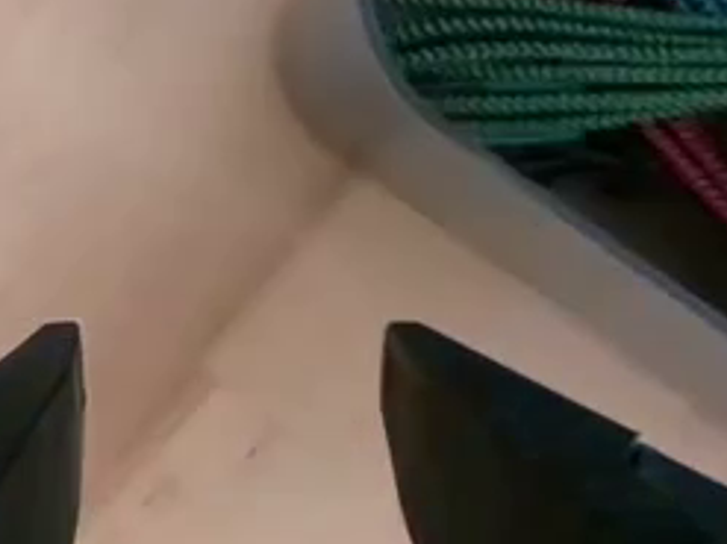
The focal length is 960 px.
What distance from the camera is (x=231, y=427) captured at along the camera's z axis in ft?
0.675

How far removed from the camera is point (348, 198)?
0.210 m

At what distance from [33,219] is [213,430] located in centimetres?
5.9

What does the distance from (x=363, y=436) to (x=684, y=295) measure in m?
0.077

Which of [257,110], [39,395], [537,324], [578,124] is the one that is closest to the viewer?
[39,395]

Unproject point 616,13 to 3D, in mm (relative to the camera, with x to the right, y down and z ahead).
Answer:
(42, -45, 175)

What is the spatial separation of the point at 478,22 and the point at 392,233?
0.181ft

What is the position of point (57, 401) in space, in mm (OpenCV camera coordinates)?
(-27, 12, 82)

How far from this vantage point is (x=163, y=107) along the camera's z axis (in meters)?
0.195

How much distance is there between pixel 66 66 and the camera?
0.617 feet

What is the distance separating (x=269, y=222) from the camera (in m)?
0.205

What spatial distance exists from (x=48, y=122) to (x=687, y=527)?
153mm

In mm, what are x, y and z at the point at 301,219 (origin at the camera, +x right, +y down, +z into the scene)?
(-14, -11, 207)

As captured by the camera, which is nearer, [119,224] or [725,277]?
[119,224]

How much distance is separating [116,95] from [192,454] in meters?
0.078

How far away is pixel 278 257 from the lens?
20.6 centimetres

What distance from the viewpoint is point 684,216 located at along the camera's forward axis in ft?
0.732

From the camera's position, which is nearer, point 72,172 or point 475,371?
point 475,371

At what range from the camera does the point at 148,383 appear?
199 mm

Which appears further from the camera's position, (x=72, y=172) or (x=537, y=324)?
(x=537, y=324)

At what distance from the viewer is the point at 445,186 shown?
217mm

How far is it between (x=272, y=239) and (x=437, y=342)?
0.106 meters

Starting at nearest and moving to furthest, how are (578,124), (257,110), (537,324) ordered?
1. (578,124)
2. (257,110)
3. (537,324)
